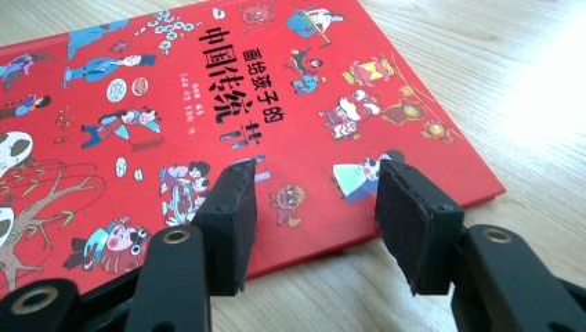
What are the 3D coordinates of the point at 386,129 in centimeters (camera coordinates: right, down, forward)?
(4.1, -1.6, 13.1)

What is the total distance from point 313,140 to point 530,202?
0.091 meters

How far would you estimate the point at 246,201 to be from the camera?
0.081m

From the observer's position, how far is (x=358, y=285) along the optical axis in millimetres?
108

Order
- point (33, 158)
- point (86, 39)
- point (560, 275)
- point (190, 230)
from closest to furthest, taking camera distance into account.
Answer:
point (190, 230)
point (560, 275)
point (33, 158)
point (86, 39)

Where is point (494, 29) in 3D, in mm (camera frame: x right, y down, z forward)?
(121, -82, 179)

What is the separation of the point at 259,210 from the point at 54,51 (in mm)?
165

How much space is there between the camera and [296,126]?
134mm

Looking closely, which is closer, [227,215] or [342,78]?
[227,215]

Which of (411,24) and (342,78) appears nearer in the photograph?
(342,78)

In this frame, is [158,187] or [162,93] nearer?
[158,187]

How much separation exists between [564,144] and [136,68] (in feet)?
0.699

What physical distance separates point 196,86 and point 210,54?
0.96 inches

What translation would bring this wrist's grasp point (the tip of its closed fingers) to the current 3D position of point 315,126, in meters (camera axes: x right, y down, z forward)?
(0.002, -0.024, 0.021)

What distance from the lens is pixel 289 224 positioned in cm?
11.1

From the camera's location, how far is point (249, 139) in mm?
132

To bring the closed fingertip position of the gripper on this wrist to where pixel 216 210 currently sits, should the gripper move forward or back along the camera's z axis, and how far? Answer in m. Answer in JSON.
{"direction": "back", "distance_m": 0.047}

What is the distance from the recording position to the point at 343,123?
0.133 meters

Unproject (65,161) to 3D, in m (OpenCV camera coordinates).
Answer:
(-0.100, -0.002, 0.132)

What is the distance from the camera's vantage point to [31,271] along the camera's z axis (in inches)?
4.21

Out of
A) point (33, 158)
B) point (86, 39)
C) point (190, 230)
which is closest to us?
point (190, 230)

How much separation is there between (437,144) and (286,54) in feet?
0.290

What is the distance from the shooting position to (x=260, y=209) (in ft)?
0.371

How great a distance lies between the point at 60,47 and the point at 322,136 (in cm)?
16.9

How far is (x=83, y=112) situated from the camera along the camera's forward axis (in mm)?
147

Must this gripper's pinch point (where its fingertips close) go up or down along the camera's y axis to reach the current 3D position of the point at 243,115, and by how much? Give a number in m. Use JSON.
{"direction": "up", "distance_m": 0.030}

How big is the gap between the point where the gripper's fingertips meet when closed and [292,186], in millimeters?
11
